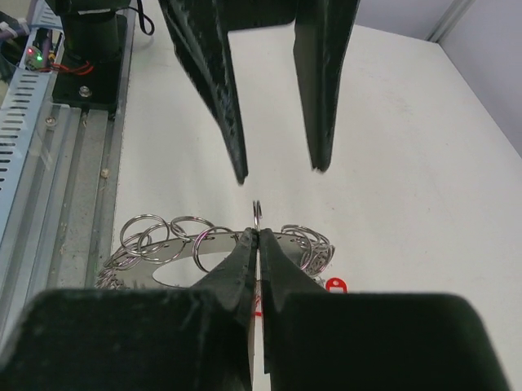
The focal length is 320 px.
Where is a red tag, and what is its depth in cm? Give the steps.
Location: (336, 285)
Edges: (325, 285), (347, 285)
Apparent span = 347 − 325 = 22 px
Actual span ≈ 2.5 cm
Distance from the camera = focal length × actual span ÷ apparent span = 320 × 2.5 ÷ 22 = 36.4 cm
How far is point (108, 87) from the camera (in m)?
0.40
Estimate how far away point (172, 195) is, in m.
0.35
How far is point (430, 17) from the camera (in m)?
0.78
